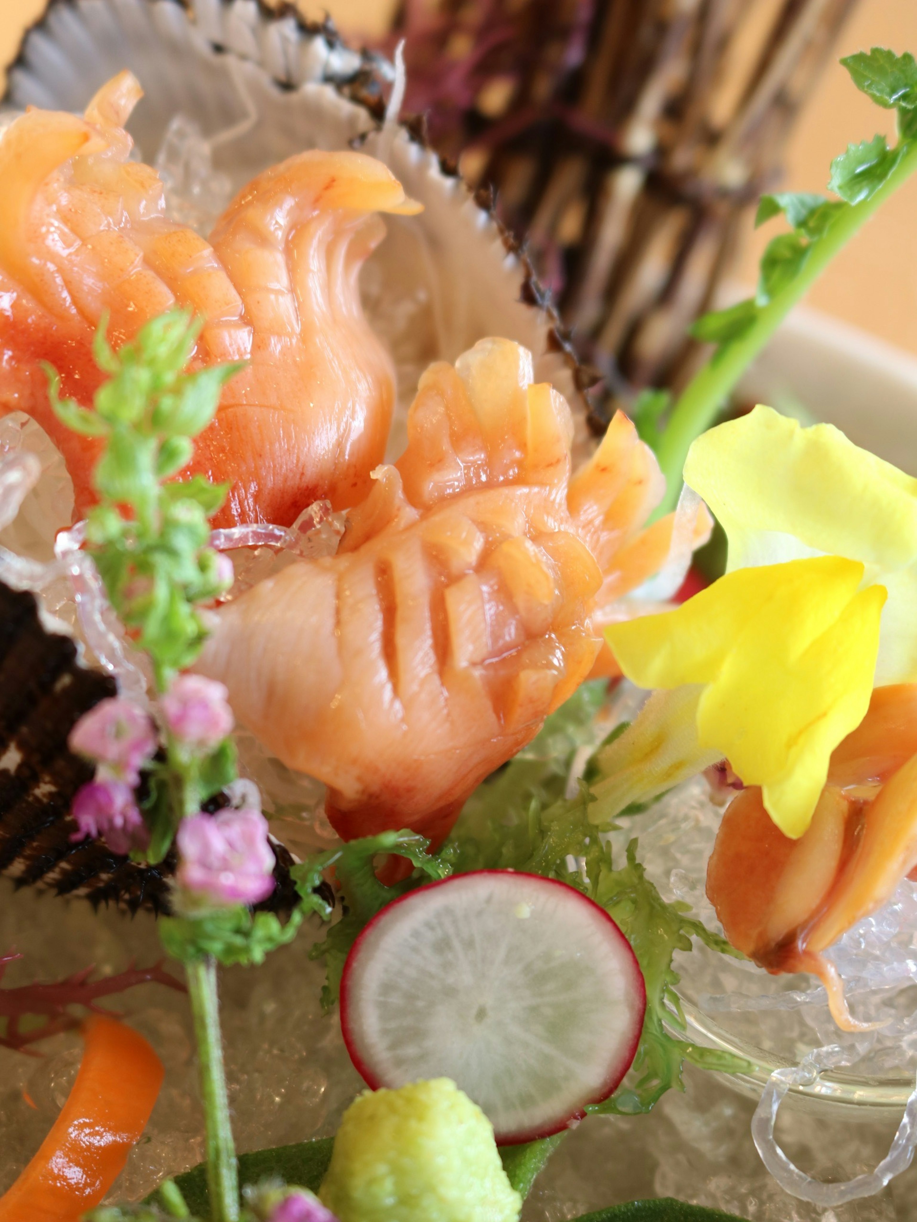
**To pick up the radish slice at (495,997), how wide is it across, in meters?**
0.026

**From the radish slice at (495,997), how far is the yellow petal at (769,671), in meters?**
0.037

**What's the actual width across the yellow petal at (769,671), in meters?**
0.019

